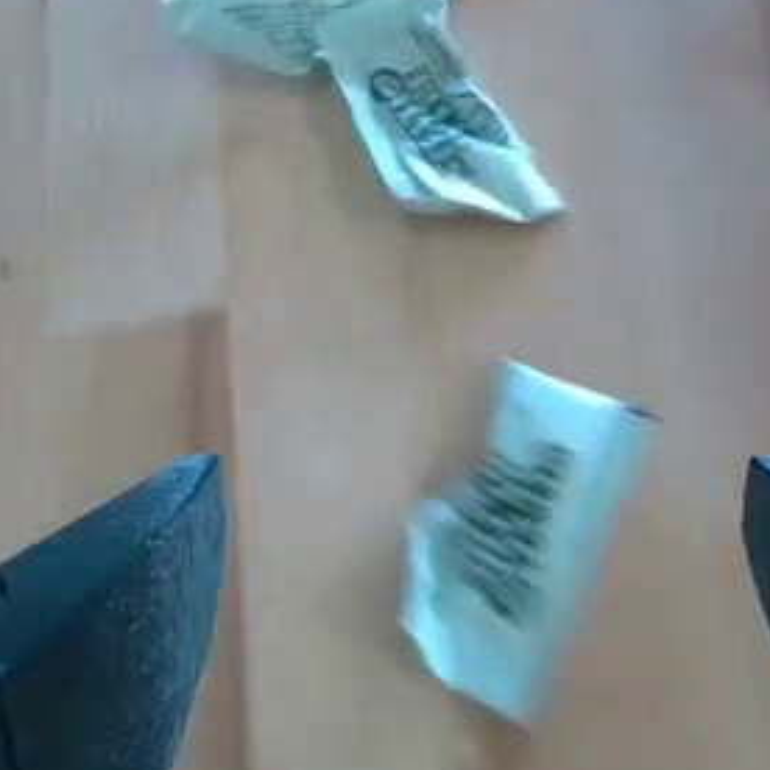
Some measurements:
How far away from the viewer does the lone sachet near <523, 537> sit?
16.5 cm
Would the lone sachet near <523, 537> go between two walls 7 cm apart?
Yes
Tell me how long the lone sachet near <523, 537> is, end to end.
5.9 cm
